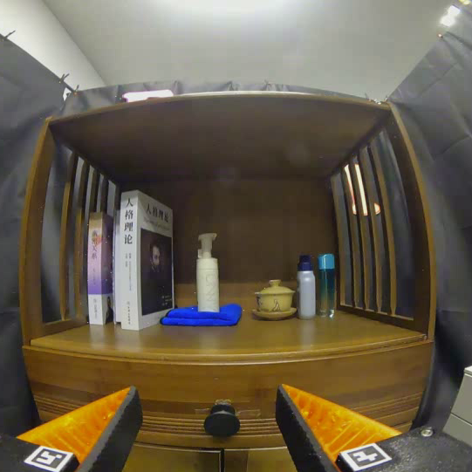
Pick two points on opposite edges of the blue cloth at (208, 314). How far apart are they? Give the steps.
Real size ≈ 13.6 cm
Edge pixels: (167, 314), (241, 314)
Size in pixels = 241 - 167 = 74 px
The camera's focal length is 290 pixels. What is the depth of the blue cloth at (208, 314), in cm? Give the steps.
Distance from the camera = focal length · real size / size in pixels = 290 · 13.6 / 74 = 53.3 cm
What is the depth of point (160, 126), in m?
0.412
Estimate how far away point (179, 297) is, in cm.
66.7
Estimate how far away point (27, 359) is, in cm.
31.6
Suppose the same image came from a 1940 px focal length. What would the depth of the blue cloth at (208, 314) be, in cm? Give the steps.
Distance from the camera = focal length · real size / size in pixels = 1940 · 13.6 / 74 = 356.5 cm
